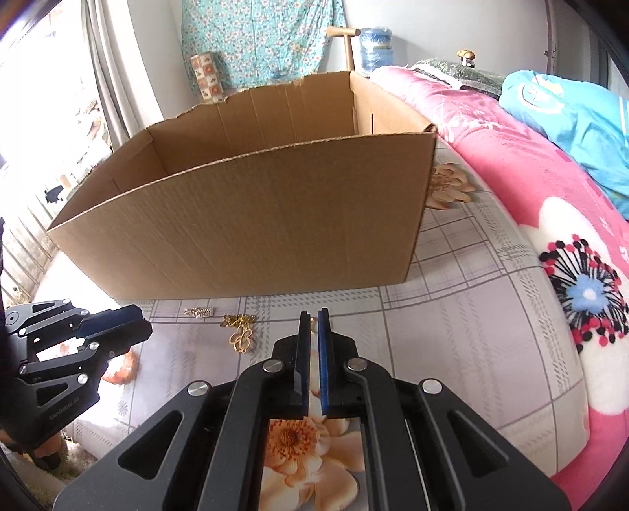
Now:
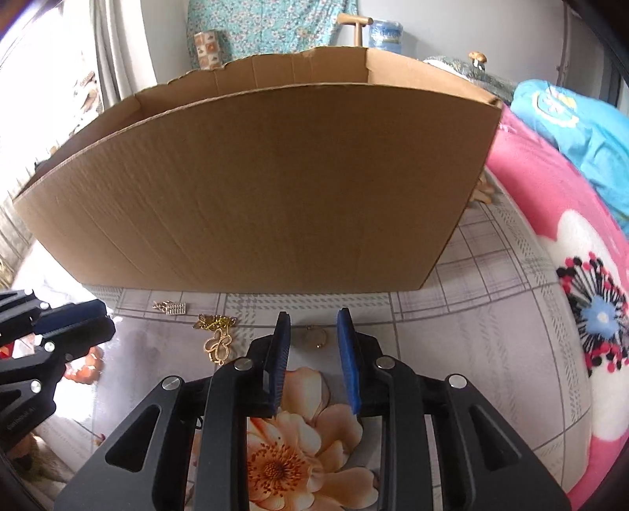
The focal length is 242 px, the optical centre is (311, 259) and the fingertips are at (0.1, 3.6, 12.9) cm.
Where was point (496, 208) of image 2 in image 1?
[475, 205]
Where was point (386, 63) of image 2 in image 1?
[366, 89]
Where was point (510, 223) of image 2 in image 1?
[488, 218]
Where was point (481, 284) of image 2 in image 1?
[459, 273]
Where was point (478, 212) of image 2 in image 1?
[457, 211]
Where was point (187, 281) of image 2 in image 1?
[213, 288]
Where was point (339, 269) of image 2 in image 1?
[332, 269]
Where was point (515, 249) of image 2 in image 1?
[492, 240]
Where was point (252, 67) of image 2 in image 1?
[250, 99]
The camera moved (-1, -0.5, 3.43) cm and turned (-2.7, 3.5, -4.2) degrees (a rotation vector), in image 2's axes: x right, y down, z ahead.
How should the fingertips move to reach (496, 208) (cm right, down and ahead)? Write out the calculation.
Match in image 1: (475, 205)
Lens distortion: too large to triangulate
Estimated depth ≈ 15.6 cm
Right of the camera ≈ 15.5 cm
Down from the camera ≈ -4.3 cm
Offset = (right, down, depth) - fingertips = (15.5, -4.3, 15.6) - (0.1, 3.6, 12.9) = (15.4, -7.9, 2.7) cm
Between the fingers? no
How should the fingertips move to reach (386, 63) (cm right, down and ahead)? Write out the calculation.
Match in image 1: (366, 89)
Lens distortion: too large to triangulate
Estimated depth ≈ 13.6 cm
Right of the camera ≈ 5.8 cm
Down from the camera ≈ -15.4 cm
Offset = (right, down, depth) - fingertips = (5.8, -15.4, 13.6) - (0.1, 3.6, 12.9) = (5.7, -19.0, 0.7) cm
Between the fingers? no
